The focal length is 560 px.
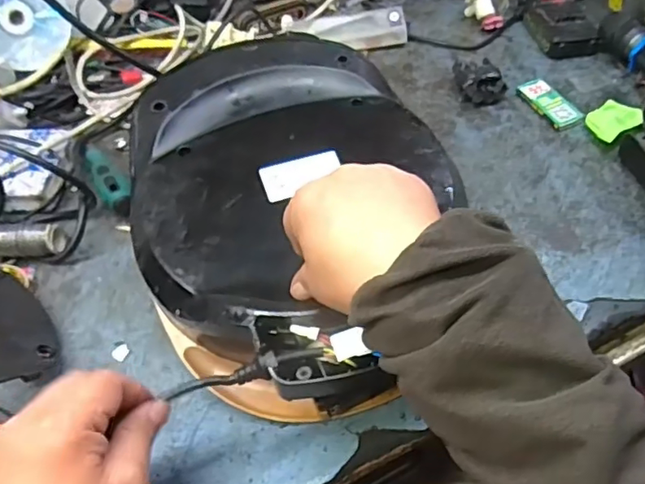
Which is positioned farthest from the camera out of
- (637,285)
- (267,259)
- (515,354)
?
(637,285)

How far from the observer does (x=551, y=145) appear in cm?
63.5

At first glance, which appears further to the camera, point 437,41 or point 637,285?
point 437,41

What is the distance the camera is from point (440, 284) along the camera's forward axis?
280 mm

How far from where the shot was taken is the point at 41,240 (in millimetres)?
576

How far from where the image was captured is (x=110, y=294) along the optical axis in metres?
0.56

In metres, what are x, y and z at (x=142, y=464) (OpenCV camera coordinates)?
(-0.102, 0.131, 0.345)

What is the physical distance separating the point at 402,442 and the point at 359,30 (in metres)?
0.57

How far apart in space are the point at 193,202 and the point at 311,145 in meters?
0.11

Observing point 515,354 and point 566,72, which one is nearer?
point 515,354

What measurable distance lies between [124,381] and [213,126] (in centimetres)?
24.0

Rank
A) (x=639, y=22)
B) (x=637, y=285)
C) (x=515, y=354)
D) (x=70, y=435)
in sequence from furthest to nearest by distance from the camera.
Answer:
(x=639, y=22)
(x=637, y=285)
(x=70, y=435)
(x=515, y=354)

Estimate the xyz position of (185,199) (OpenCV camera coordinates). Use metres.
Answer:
(-0.105, -0.032, 0.484)

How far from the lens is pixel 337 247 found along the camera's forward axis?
0.32 m

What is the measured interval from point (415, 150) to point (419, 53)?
1.143ft

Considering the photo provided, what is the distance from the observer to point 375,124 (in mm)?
517

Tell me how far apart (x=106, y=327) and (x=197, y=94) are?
0.22 m

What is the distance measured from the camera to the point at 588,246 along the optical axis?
0.53 metres

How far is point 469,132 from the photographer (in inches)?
26.15

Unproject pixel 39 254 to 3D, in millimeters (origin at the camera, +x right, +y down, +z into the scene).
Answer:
(-255, 14, 583)

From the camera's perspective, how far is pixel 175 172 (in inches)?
19.83

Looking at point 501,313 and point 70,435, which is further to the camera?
point 70,435

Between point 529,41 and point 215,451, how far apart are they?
0.68 metres
